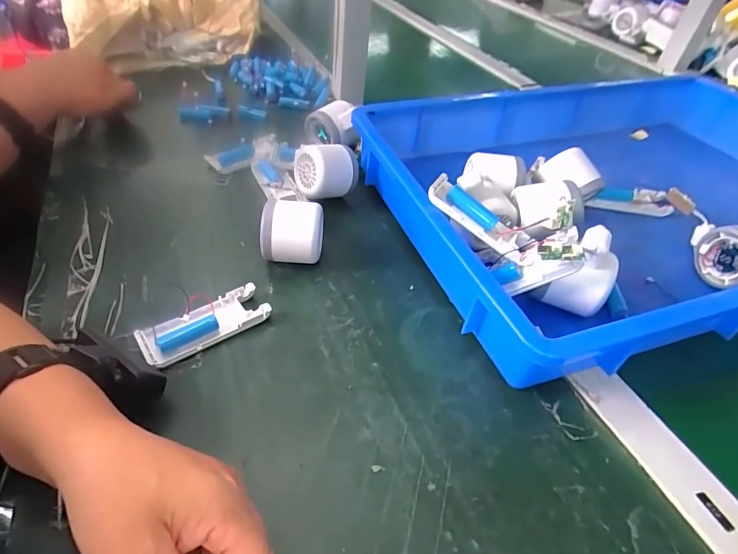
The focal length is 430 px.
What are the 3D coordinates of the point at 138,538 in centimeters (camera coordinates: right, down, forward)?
(-10.0, 11.4, 18.0)

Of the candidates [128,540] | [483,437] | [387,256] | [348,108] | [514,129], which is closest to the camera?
[128,540]

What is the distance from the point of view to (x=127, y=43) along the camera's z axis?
2.528 feet

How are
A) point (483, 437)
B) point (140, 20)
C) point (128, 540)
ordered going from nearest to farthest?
point (128, 540) → point (483, 437) → point (140, 20)

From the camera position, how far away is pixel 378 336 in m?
0.371

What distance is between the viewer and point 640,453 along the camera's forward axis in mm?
321

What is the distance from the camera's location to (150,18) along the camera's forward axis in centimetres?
74.2

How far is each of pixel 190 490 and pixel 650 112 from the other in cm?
75.1

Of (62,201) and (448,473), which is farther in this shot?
(62,201)

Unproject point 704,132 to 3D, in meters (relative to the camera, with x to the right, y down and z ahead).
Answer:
(0.485, -0.209, 0.668)

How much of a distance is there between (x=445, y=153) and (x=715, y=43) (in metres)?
0.710

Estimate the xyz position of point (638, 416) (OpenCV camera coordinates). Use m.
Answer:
(0.201, 0.105, 0.340)

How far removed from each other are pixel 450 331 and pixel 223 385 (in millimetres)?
197

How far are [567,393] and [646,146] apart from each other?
1.582 ft

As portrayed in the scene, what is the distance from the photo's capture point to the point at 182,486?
0.194m

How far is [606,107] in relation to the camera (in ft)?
2.091

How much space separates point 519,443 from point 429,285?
0.517 ft

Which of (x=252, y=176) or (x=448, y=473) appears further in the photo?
(x=252, y=176)

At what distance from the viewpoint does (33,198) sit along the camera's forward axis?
0.466 meters

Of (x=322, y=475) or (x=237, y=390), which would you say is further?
(x=237, y=390)

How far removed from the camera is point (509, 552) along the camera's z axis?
0.267 m

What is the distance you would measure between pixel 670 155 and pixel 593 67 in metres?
0.492

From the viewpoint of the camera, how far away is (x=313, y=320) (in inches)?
14.83
